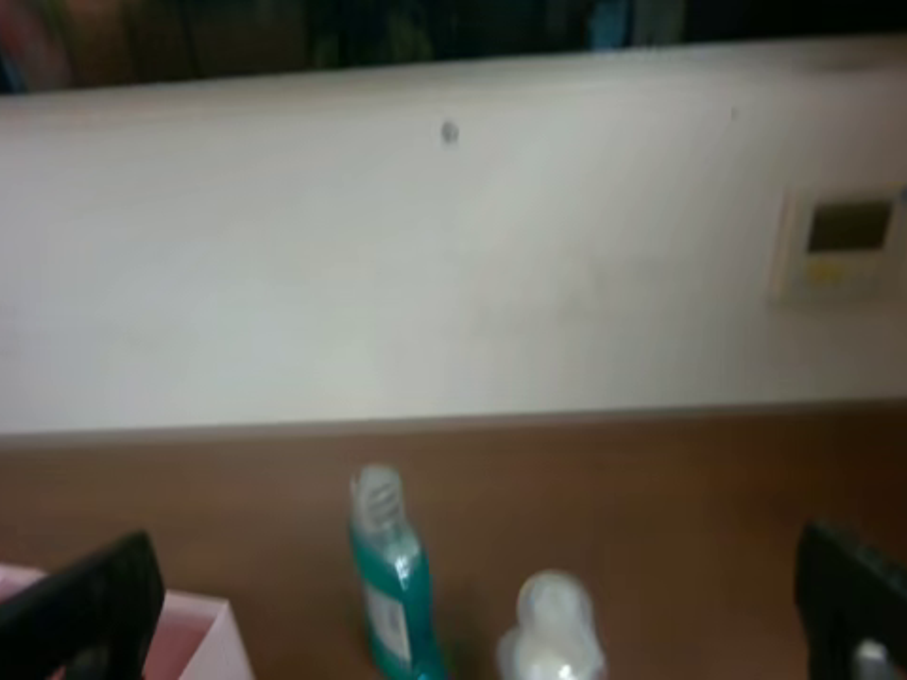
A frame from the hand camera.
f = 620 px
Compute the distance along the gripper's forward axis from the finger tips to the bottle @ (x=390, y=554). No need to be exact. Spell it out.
Twenty-one centimetres
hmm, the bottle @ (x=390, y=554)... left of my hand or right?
Left
